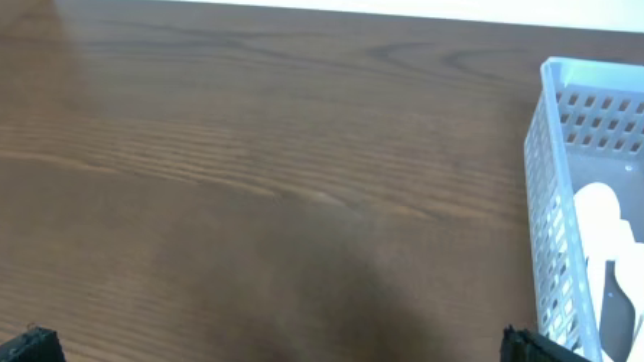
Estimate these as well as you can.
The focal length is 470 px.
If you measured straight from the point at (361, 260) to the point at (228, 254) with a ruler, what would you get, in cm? approximately 10.8cm
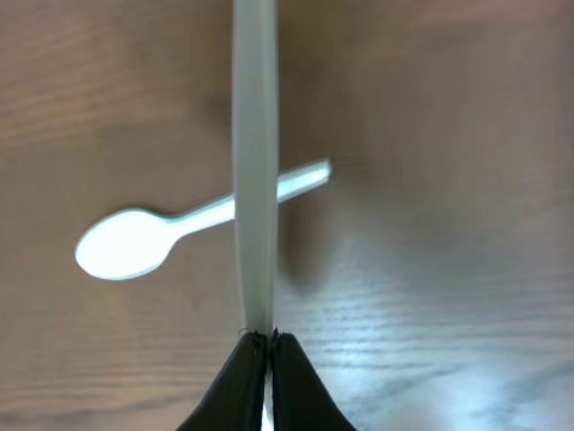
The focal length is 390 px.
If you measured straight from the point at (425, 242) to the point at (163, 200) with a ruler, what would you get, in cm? approximately 16.4cm
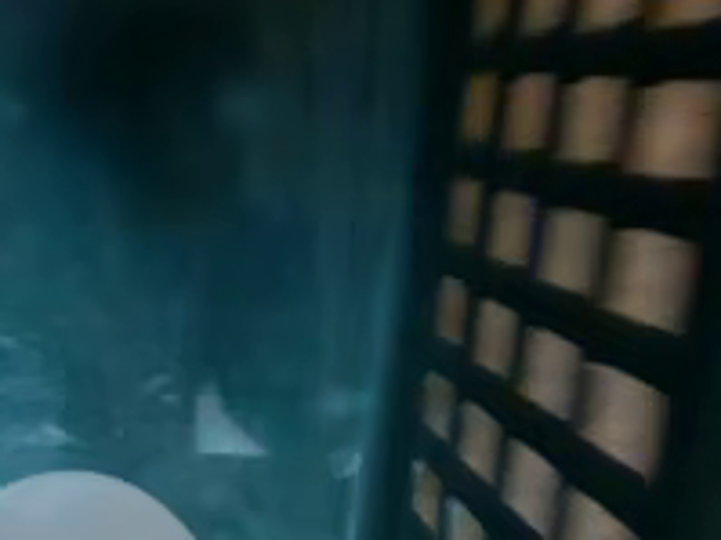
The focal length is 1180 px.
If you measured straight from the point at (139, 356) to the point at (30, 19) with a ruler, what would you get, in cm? approximately 4.9cm
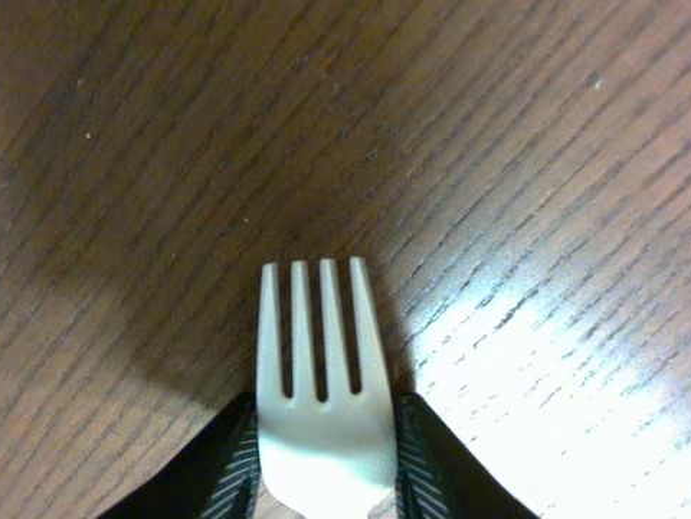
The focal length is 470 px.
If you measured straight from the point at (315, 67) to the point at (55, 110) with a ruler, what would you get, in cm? approximately 4.3cm
